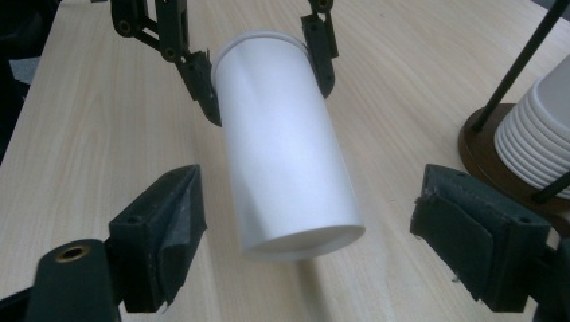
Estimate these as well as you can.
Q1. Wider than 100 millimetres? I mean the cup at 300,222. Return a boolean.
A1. false

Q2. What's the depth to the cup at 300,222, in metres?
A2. 0.100 metres

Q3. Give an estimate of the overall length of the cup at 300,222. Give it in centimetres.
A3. 10.1 centimetres

